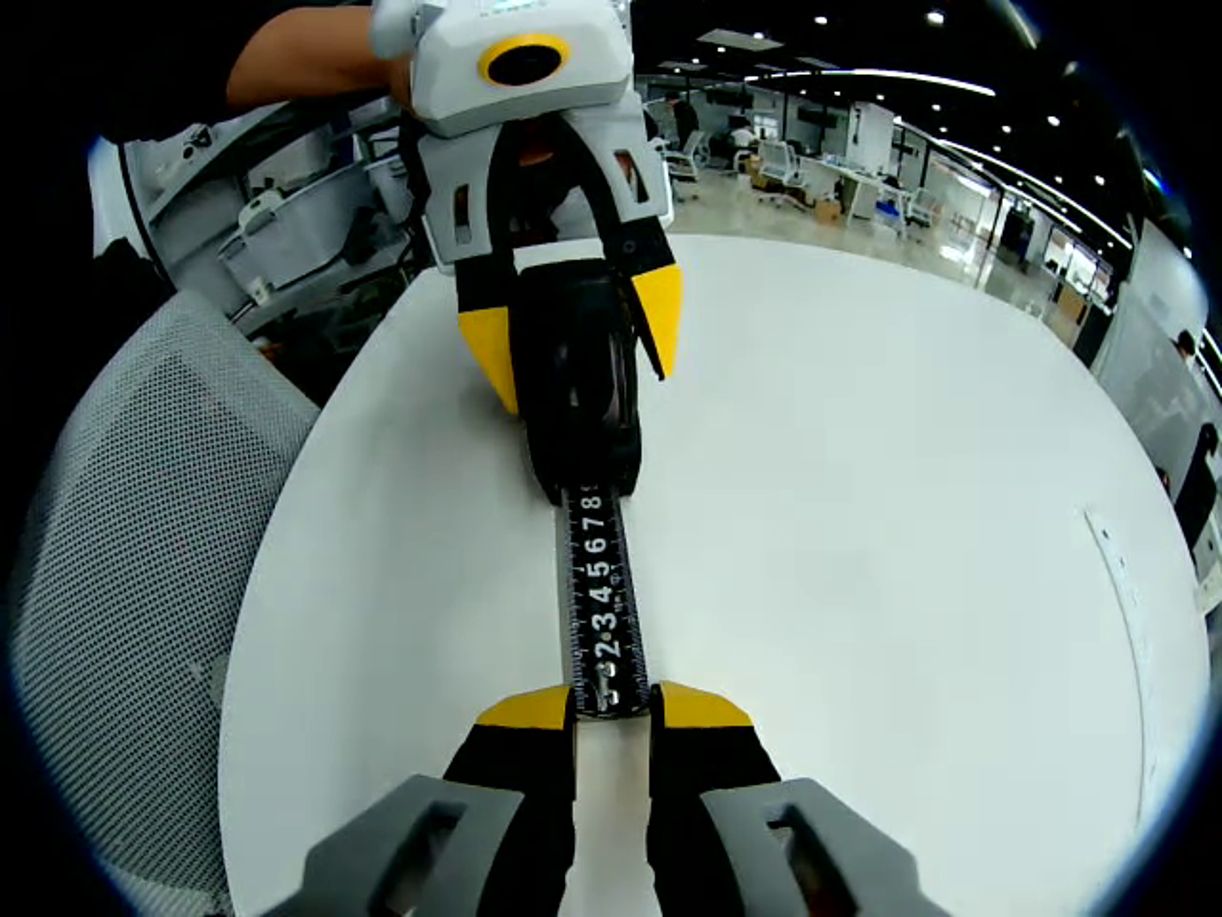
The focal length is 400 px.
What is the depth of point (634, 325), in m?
0.153
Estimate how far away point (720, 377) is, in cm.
22.3
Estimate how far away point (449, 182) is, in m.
0.115
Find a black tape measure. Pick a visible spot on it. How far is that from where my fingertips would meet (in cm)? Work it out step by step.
Where the fingertips would meet: pixel (626, 671), depth ≈ 12.5 cm
Black tape measure: pixel (604, 629), depth ≈ 12.6 cm
Ahead = object depth - fingertip depth = 12.6 - 12.5 = 0.1 cm
Right of the fingertips ≈ -0.7 cm
Down from the fingertips ≈ -1.5 cm
Distance = √(ahead² + right² + down²) = √(0.1² + (-0.7)² + (-1.5)²) = 1.7 cm
